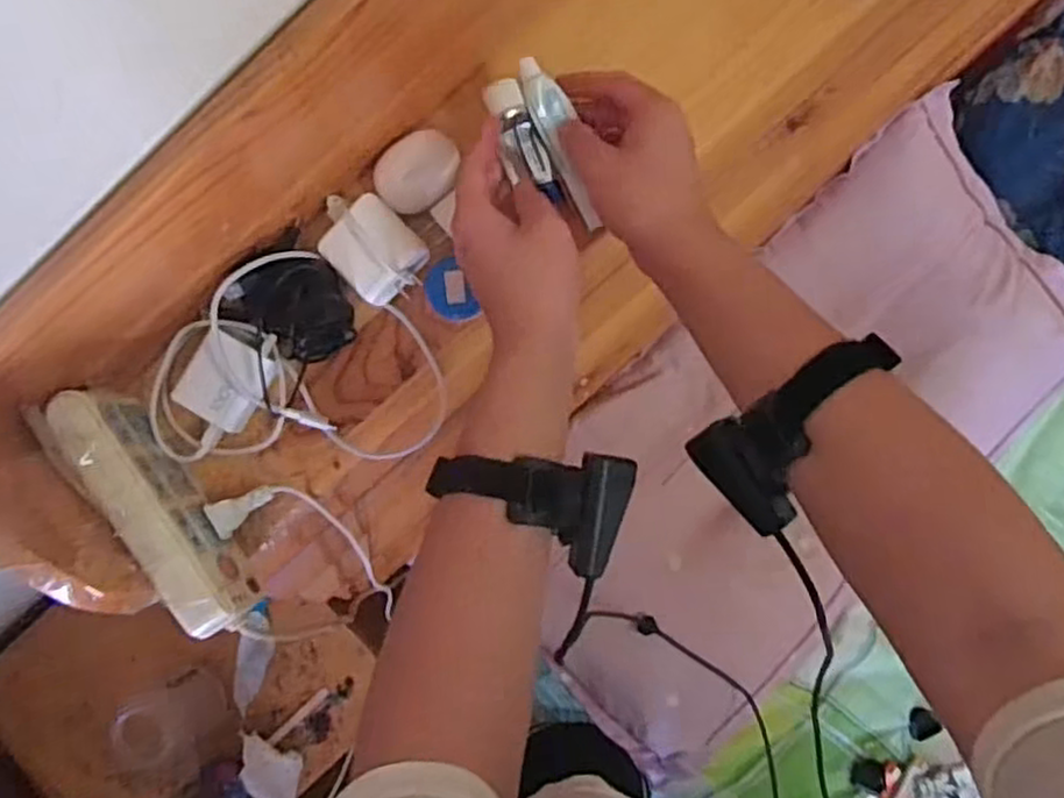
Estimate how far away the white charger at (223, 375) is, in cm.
55.7
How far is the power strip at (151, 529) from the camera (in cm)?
53.3
